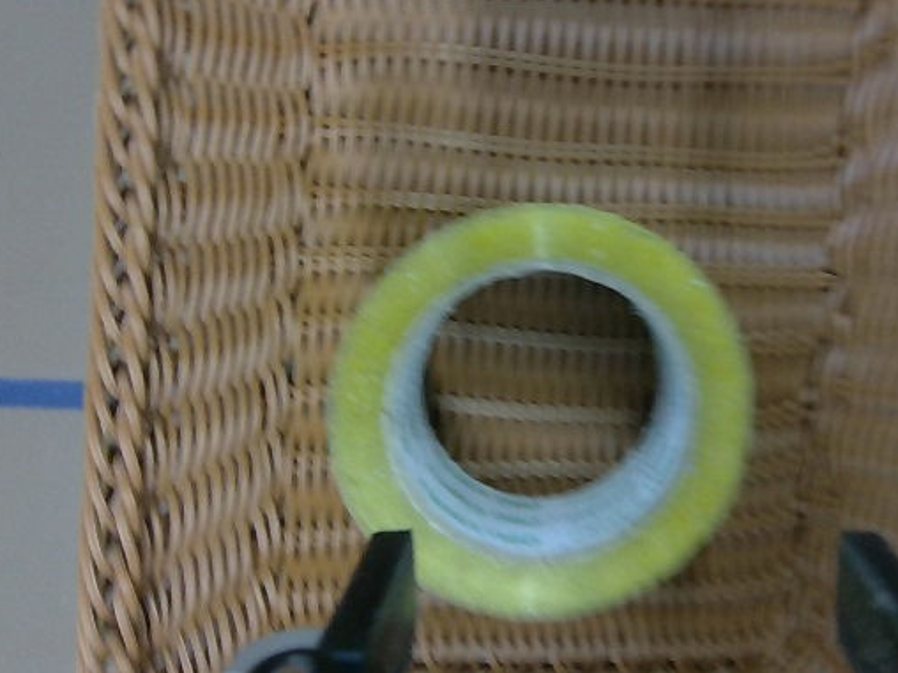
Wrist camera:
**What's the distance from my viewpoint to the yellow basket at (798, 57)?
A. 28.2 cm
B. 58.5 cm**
A.

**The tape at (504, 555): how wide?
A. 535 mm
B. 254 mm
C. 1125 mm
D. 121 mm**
D.

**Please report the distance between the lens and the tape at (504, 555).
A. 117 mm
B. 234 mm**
B.

